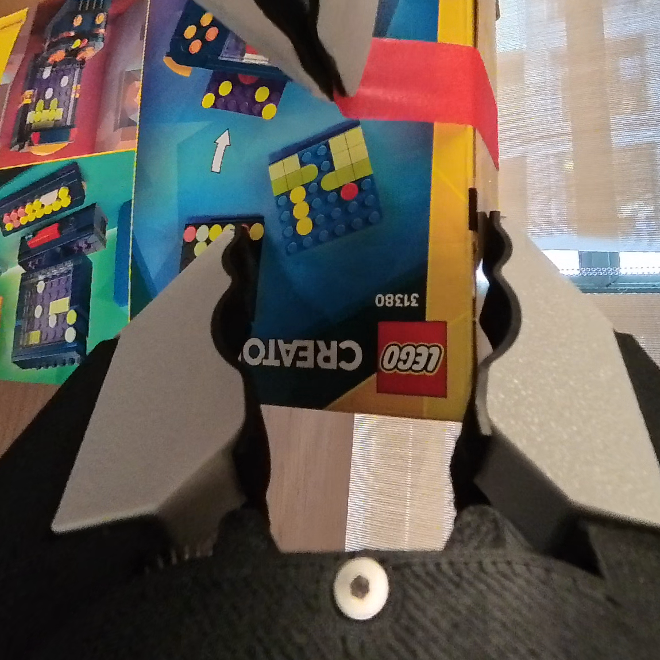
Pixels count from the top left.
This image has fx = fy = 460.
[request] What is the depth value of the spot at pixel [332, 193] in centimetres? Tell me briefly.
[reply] Maybe 14.2 centimeters.
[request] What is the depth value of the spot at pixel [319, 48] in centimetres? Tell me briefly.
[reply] Maybe 9.8 centimeters.
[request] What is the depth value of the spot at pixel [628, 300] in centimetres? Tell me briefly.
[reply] Maybe 57.4 centimeters.
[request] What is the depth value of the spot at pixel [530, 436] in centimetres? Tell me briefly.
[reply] Maybe 7.1 centimeters.
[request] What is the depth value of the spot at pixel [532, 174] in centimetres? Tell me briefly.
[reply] Maybe 64.7 centimeters.
